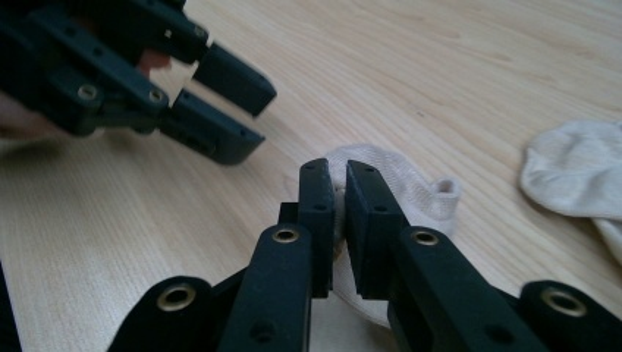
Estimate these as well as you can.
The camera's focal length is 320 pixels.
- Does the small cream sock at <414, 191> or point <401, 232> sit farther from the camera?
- the small cream sock at <414, 191>
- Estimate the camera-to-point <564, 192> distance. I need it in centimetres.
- around 16.5 cm
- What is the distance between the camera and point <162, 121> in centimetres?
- around 13.4 cm
